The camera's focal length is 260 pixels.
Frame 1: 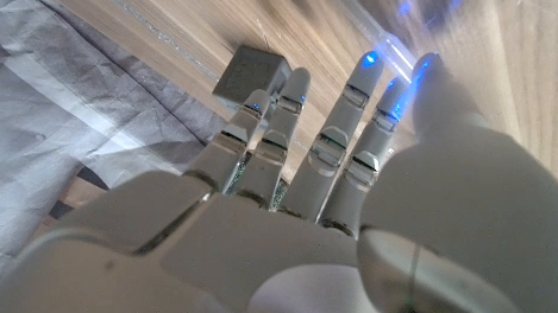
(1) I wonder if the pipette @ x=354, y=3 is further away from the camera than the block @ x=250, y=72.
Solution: No.
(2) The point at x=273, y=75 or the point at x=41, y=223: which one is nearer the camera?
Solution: The point at x=273, y=75.
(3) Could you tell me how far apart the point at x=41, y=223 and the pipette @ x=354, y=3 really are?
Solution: 67.4 cm.
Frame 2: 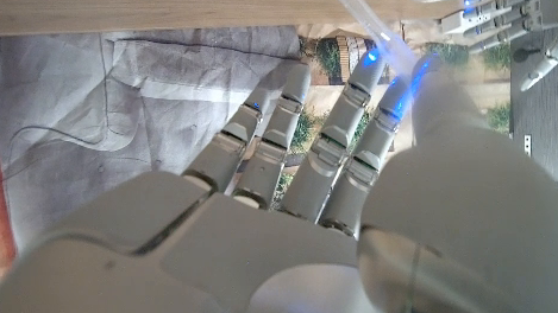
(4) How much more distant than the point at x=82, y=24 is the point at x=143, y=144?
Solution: 8.7 cm.
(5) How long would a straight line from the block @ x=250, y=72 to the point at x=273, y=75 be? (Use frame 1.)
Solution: 2.4 cm.
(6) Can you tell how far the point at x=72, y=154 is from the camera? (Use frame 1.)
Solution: 56.7 cm.
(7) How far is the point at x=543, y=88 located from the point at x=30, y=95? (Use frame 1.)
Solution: 67.8 cm.
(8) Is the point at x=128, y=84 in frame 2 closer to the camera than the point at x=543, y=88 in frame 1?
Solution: No.
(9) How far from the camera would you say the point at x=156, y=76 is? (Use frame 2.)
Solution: 61.2 cm.
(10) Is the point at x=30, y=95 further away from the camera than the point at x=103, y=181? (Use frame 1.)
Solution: No.
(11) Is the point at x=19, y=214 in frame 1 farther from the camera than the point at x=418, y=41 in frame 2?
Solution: No.
